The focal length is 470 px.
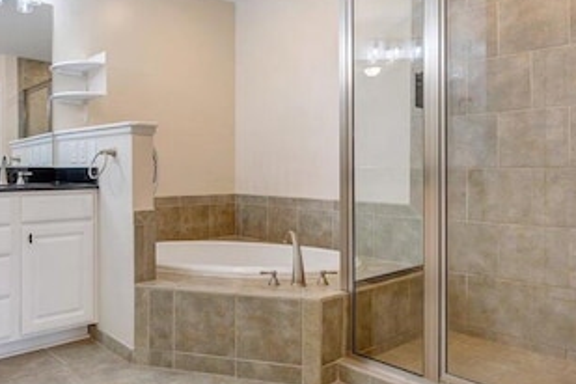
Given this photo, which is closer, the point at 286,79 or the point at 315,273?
the point at 315,273

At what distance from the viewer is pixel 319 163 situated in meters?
3.49

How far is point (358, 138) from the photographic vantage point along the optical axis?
102 inches

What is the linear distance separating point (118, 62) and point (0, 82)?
838mm

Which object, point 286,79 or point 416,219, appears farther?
point 286,79

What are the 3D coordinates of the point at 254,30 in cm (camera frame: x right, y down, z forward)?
(-31, -131, 384)

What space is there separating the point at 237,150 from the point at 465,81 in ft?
5.72

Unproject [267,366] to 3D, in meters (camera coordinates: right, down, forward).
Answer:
(-0.12, 0.82, 2.30)

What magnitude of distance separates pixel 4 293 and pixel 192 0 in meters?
2.62

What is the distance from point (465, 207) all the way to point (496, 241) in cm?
24

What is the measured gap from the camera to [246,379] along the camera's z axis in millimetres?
2294

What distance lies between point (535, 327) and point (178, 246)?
211 cm

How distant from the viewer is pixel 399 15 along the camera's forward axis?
8.99 ft

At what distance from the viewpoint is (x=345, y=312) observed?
2462mm

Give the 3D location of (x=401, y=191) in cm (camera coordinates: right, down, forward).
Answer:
(53, -1, 264)

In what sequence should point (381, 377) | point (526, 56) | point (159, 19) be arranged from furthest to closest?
point (159, 19)
point (526, 56)
point (381, 377)

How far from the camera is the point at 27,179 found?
2686 mm

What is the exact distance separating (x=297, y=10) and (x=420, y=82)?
1.43 m

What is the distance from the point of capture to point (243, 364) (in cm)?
230

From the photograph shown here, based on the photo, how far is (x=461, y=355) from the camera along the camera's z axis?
249cm

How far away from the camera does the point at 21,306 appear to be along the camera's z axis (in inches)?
86.5

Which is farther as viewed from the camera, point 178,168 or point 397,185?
point 178,168

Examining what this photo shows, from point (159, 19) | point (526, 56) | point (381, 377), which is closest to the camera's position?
point (381, 377)
